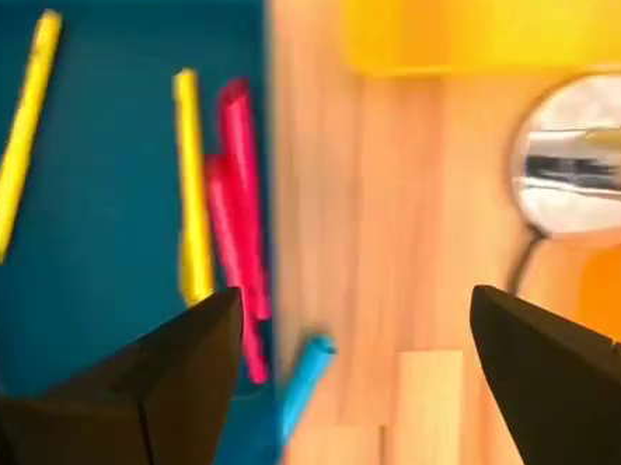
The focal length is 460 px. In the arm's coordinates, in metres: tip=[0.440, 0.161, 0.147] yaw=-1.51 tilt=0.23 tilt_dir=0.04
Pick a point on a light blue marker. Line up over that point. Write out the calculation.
Light blue marker: pixel (306, 374)
Where the gripper would land: (337, 231)
Gap right in the picture ≈ -0.018 m
Gap up in the picture ≈ -0.083 m
Picture right, in the arm's axes = (cos(yaw), sin(yaw)) = (cos(-1.51), sin(-1.51)) = (0.061, -0.998)
Picture up, in the arm's axes = (-sin(yaw), cos(yaw)) = (0.998, 0.061)
Move = gap right × picture right + gap up × picture up = -0.018 × (0.061, -0.998) + (-0.083) × (0.998, 0.061) = (-0.084, 0.013) m
Target = tip + move = (0.440, 0.161) + (-0.084, 0.013) = (0.356, 0.174) m
Length of the move = √((-0.084)² + 0.013²) = 0.085 m
Lined up before moving (within 0.02 m)? 0.085 ≥ 0.02, so no
